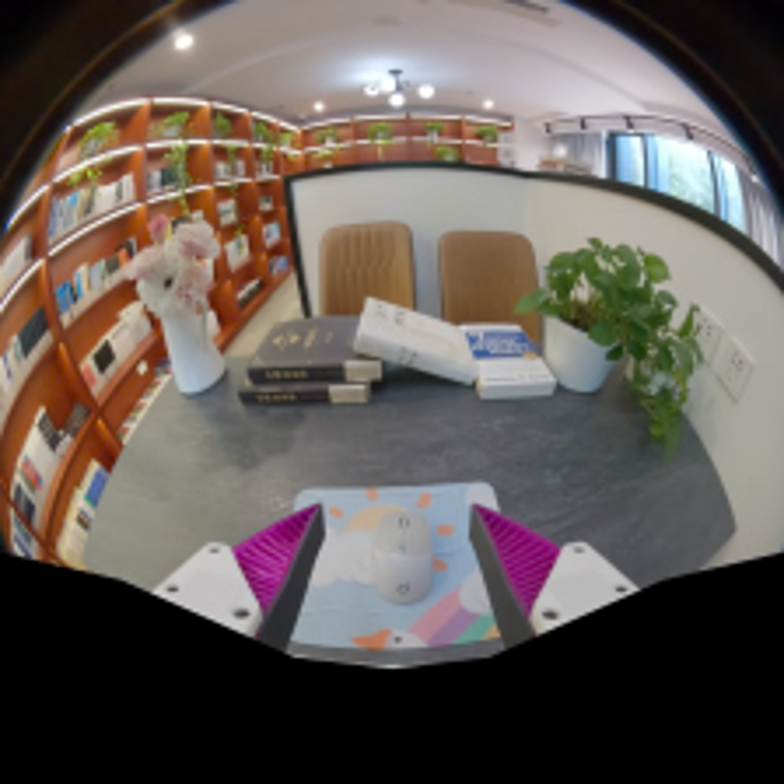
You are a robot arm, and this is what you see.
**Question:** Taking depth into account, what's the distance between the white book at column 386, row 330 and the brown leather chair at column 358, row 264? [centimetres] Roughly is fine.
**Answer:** 90cm

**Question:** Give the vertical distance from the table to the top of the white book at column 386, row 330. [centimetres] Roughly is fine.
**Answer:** 11cm

